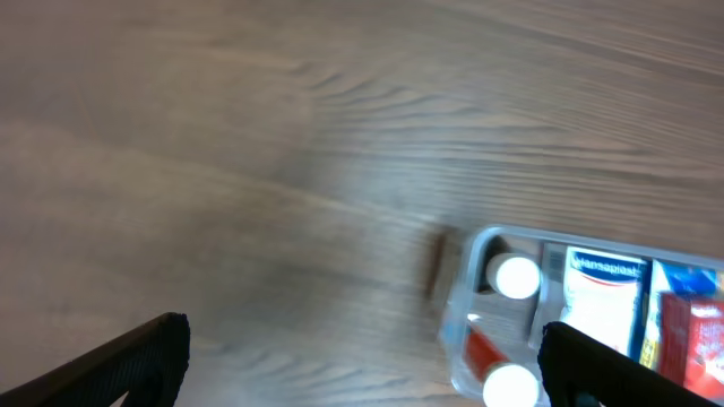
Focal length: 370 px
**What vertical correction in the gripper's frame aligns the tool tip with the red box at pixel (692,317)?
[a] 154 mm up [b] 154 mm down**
b

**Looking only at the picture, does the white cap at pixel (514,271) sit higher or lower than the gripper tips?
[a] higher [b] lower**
a

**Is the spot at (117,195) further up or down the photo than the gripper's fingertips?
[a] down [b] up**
b

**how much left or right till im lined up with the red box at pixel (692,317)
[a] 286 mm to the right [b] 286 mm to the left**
a

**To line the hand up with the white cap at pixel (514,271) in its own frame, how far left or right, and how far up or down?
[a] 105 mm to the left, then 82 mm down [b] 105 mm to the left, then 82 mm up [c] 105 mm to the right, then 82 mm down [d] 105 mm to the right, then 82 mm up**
c

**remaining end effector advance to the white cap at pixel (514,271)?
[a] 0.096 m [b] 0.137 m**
b

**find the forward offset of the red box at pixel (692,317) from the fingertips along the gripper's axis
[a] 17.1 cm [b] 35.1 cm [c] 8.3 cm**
a

